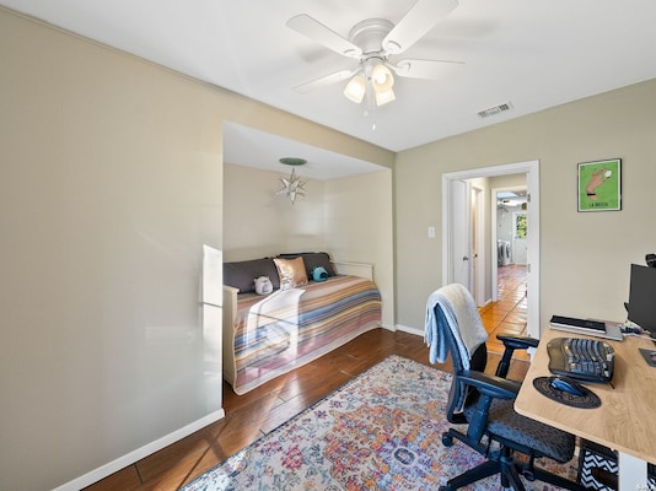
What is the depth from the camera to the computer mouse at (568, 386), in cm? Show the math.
Edges: (550, 382), (586, 393)
Real size parallel to the image plane ~ 14.0 cm
Size in the image = sqrt((586 - 550)**2 + (393 - 382)**2) = 38 px
Focal length ~ 280 px
Depth = focal length * real size / size in the image = 280 * 14.0 / 38 = 103.2 cm
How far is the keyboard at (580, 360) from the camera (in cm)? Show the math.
Edges: (547, 354), (614, 361)
Real size parallel to the image plane ~ 29.3 cm
Size in the image = sqrt((614 - 547)**2 + (361 - 354)**2) = 67 px
Depth = focal length * real size / size in the image = 280 * 29.3 / 67 = 122.4 cm
